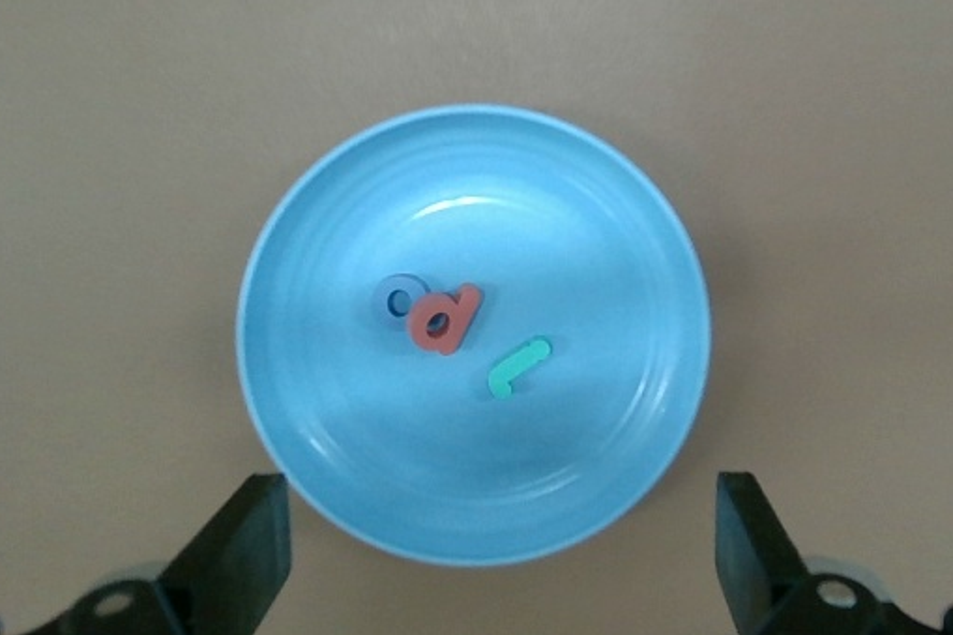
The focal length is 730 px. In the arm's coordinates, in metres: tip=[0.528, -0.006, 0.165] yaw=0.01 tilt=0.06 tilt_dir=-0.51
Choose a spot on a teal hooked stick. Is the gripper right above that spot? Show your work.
Teal hooked stick: pixel (538, 347)
Going straight down, the gripper lands at: (509, 310)
Offset right in the image ~ 0.012 m
Offset up in the image ~ -0.015 m
Image right, in the arm's axes = (cos(yaw), sin(yaw)) = (cos(0.01), sin(0.01)) = (1.000, 0.010)
Image up, in the arm's axes = (-sin(yaw), cos(yaw)) = (-0.010, 1.000)
Move = offset right * image right + offset up * image up = 0.012 * (1.000, 0.010) + (-0.015) * (-0.010, 1.000) = (0.012, -0.015) m
Target = tip + move = (0.528, -0.006) + (0.012, -0.015) = (0.540, -0.021) m
Distance to move = sqrt(0.012**2 + (-0.015)**2) = 0.019 m
Lined up (within 0.02 m)? 0.019 < 0.02, so yes
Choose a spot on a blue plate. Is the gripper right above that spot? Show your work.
Blue plate: pixel (504, 201)
Going straight down, the gripper lands at: (509, 310)
Offset right in the image ~ -0.001 m
Offset up in the image ~ 0.050 m
Image right, in the arm's axes = (cos(yaw), sin(yaw)) = (cos(0.01), sin(0.01)) = (1.000, 0.010)
Image up, in the arm's axes = (-sin(yaw), cos(yaw)) = (-0.010, 1.000)
Move = offset right * image right + offset up * image up = -0.001 * (1.000, 0.010) + 0.050 * (-0.010, 1.000) = (-0.002, 0.050) m
Target = tip + move = (0.528, -0.006) + (-0.002, 0.050) = (0.526, 0.044) m
Distance to move = sqrt((-0.002)**2 + 0.050**2) = 0.050 m
Lined up (within 0.02 m)? 0.050 >= 0.02, so no
